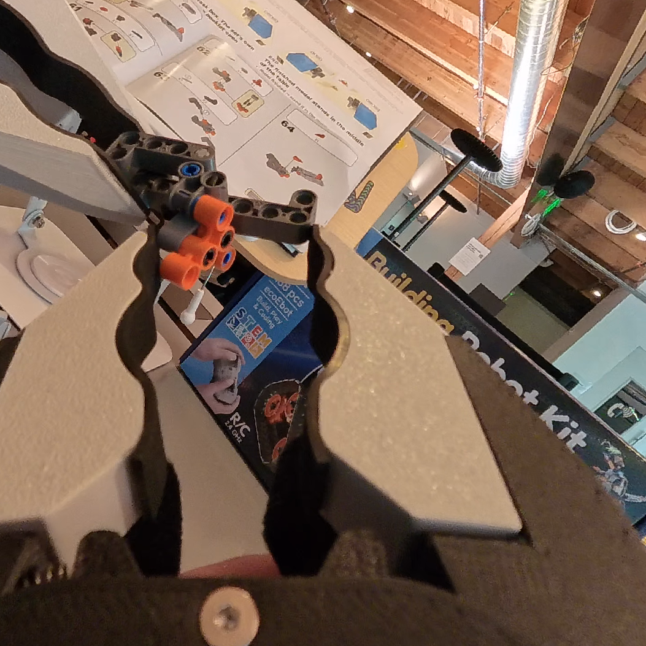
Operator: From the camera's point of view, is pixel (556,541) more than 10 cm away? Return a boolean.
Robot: false
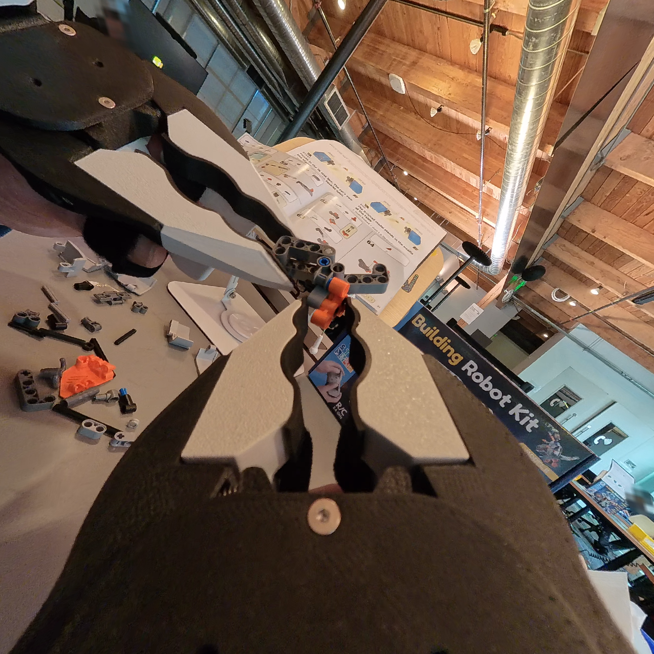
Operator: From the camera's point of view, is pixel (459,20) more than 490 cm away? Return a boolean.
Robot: false
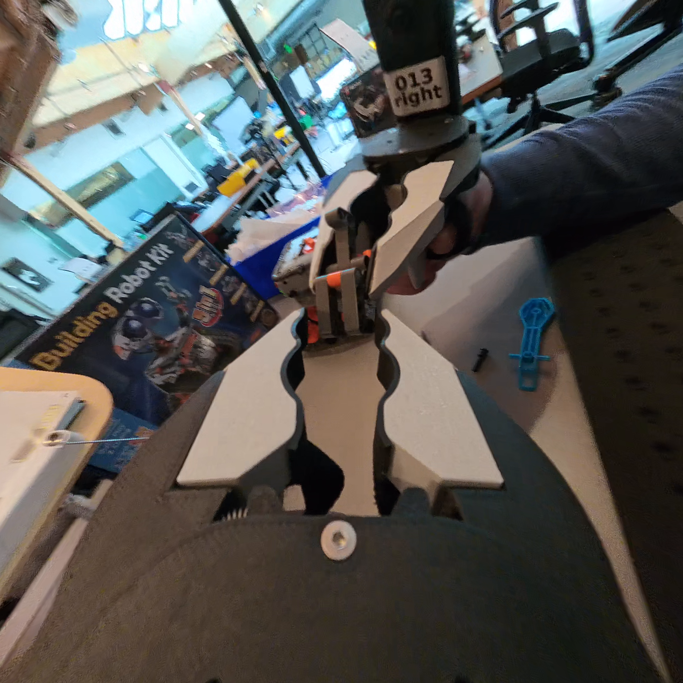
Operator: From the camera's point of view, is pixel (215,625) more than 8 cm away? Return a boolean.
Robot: false
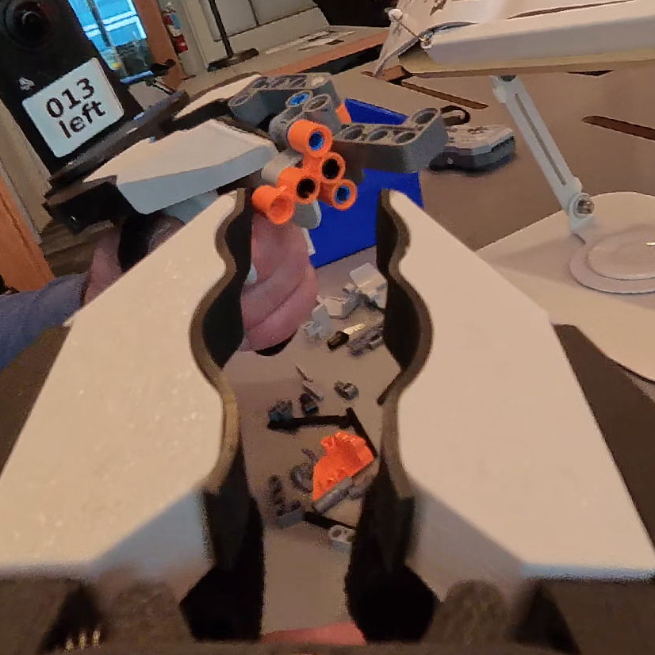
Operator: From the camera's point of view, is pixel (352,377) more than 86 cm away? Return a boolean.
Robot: false
